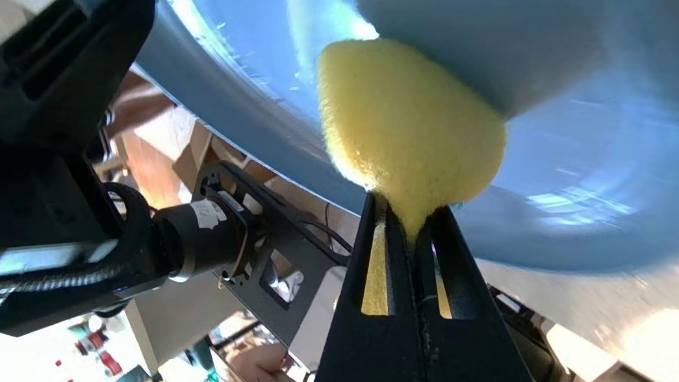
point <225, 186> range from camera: 19.6 in
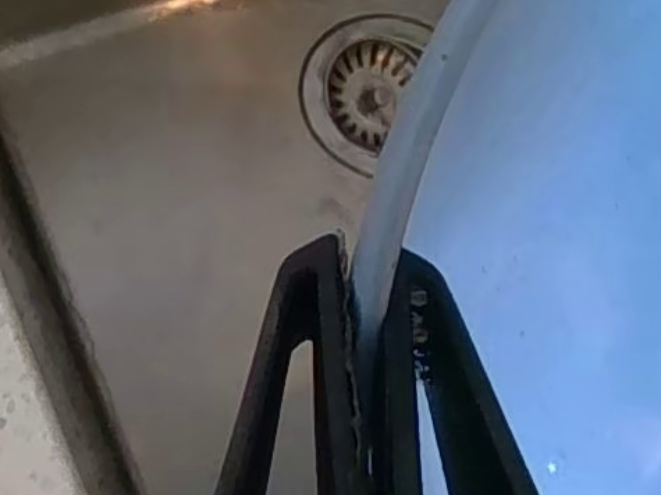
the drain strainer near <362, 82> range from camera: 23.7 in
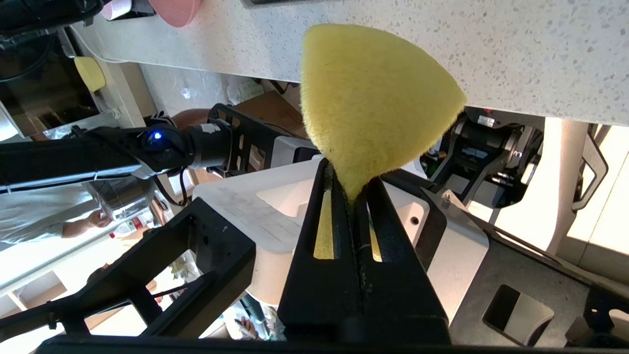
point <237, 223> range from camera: 10.7 in
